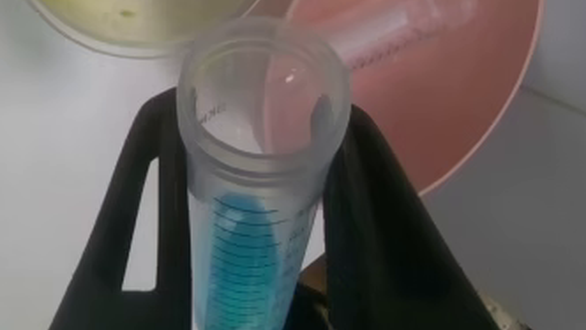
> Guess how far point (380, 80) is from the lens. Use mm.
approx. 324 millimetres
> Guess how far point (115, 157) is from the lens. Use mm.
approx. 276 millimetres
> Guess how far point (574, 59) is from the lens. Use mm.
approx. 395 millimetres
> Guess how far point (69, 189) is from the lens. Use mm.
approx. 269 millimetres
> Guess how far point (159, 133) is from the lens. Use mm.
approx. 112 millimetres
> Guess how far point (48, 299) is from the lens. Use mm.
approx. 294 millimetres
